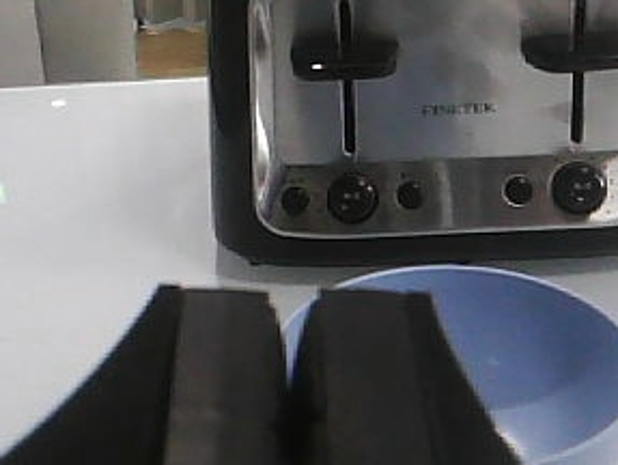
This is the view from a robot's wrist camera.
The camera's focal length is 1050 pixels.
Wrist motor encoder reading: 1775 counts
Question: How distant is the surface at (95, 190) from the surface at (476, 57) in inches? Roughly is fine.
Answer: around 12 in

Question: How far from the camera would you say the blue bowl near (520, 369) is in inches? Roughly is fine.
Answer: around 17 in

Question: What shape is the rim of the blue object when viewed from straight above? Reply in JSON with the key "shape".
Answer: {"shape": "round"}

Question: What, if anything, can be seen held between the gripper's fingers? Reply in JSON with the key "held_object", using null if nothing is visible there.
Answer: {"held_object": null}

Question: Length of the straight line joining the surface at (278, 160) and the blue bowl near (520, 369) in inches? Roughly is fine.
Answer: around 7 in

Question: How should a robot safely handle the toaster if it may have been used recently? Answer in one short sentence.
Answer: Avoid touching its metal surfaces and slots until it has cooled, and use only the levers or knobs.

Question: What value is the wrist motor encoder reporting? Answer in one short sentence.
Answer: The wrist motor encoder reads 1775 counts.

